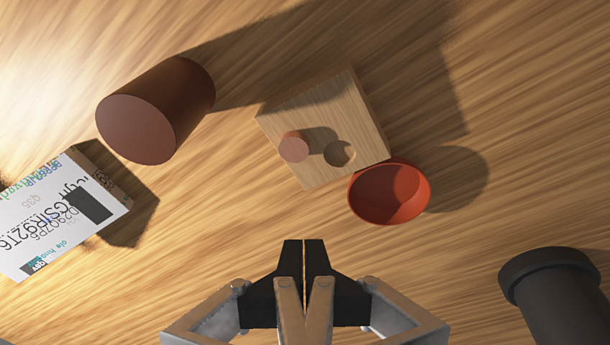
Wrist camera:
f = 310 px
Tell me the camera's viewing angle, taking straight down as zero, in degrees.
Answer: about 36 degrees
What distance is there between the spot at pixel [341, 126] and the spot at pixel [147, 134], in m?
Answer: about 0.133 meters
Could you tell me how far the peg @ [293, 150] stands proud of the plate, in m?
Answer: about 0.010 meters
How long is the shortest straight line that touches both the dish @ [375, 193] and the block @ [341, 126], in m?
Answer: about 0.005 meters
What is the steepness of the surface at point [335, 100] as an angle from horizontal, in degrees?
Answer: about 0 degrees
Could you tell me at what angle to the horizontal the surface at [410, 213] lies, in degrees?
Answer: about 81 degrees
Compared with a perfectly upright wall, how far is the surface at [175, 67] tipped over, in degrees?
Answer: about 0 degrees
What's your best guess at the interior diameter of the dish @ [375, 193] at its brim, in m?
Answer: about 0.070 meters
